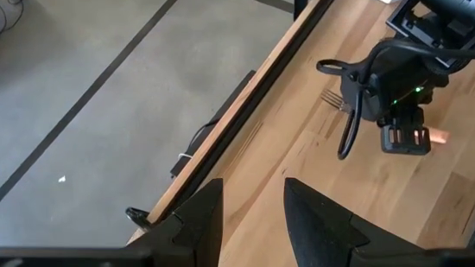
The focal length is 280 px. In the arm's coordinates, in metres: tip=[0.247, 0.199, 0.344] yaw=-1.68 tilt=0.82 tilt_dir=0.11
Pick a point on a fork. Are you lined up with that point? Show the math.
Fork: at (330, 97)
Where the gripper would land if it went straight down: (291, 253)
Error right in the image ~ 0.092 m
Error up in the image ~ 0.263 m
Image right, in the arm's axes = (cos(yaw), sin(yaw)) = (cos(-1.68), sin(-1.68)) = (-0.109, -0.994)
Image up, in the arm's axes = (-sin(yaw), cos(yaw)) = (0.994, -0.109)
Move = error right * image right + error up * image up = 0.092 * (-0.109, -0.994) + 0.263 * (0.994, -0.109) = (0.251, -0.120) m
New position = tip + move = (0.247, 0.199) + (0.251, -0.120) = (0.498, 0.079) m
Distance to move = sqrt(0.251**2 + (-0.120)**2) = 0.278 m
Lined up (within 0.02 m)? 0.278 >= 0.02, so no
